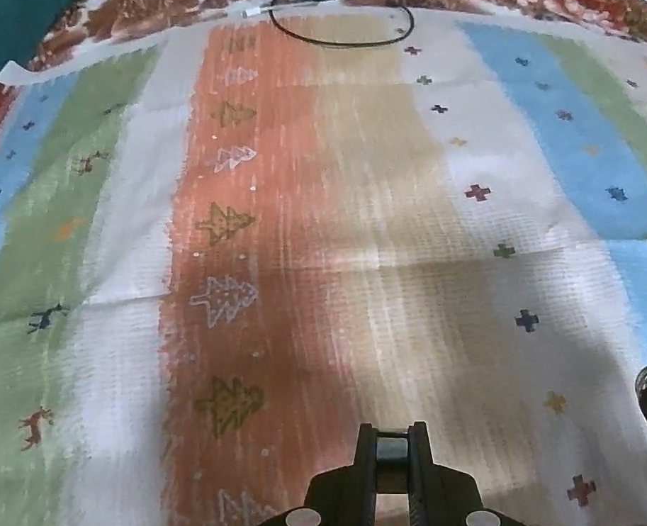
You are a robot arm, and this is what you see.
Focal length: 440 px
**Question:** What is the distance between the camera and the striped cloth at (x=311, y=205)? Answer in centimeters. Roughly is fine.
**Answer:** I'd estimate 32 cm.

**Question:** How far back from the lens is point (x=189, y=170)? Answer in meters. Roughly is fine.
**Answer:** That's 0.35 m.

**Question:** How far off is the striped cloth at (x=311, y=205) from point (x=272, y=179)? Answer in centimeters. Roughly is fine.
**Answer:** That's roughly 4 cm.

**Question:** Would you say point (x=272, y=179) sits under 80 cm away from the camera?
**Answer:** yes

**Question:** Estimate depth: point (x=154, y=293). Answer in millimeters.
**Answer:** Estimated at 277 mm.

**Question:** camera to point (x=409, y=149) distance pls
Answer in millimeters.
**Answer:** Roughly 353 mm.

